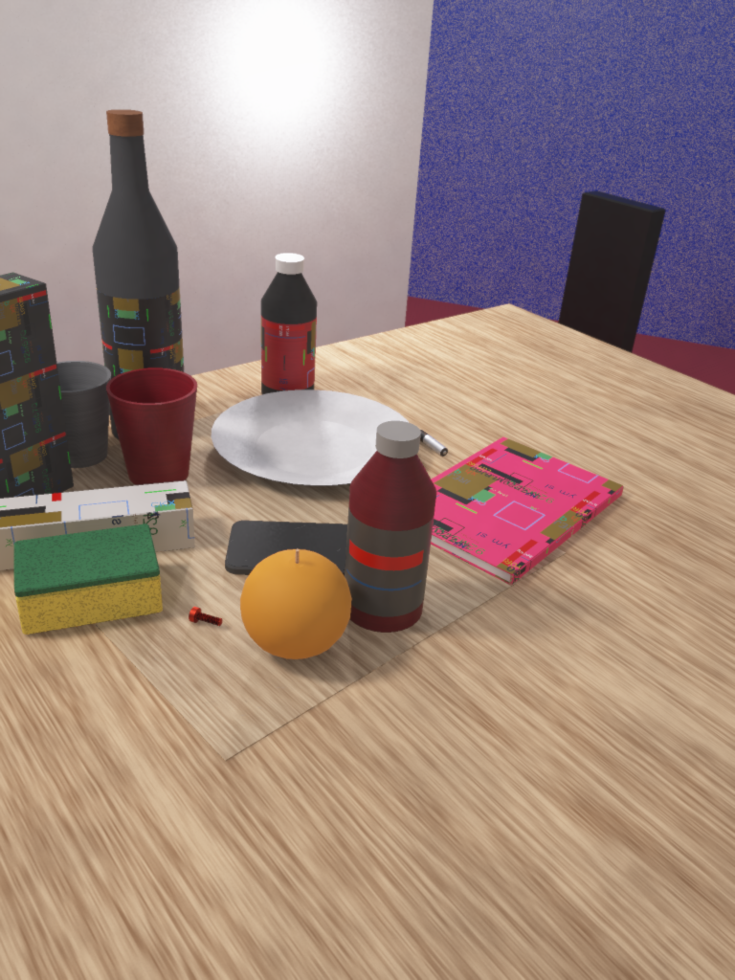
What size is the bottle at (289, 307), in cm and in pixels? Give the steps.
Actual size ≈ 14.5 cm
Edge pixels: (289, 254), (289, 389)
Size in pixels = 389 - 254 = 135 px
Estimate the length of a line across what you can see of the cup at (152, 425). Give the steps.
Actual size ≈ 6.7 cm
Edge pixels: (117, 429), (194, 422)
Size in pixels = √((194 - 117)² + (429 - 422)²) = 77 px
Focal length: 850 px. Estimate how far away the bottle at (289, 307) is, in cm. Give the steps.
Distance from the camera = focal length × actual size / size in pixels = 850 × 14.5 / 135 = 91.3 cm
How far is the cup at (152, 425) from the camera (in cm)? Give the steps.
Distance from the camera = focal length × actual size / size in pixels = 850 × 6.7 / 77 = 74.0 cm
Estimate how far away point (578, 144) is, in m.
3.494
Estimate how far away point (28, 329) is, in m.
0.671
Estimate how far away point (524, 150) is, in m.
3.570
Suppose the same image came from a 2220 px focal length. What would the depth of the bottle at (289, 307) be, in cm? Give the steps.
Distance from the camera = focal length × actual size / size in pixels = 2220 × 14.5 / 135 = 238.4 cm
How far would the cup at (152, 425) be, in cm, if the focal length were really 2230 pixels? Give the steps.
Distance from the camera = focal length × actual size / size in pixels = 2230 × 6.7 / 77 = 194.0 cm
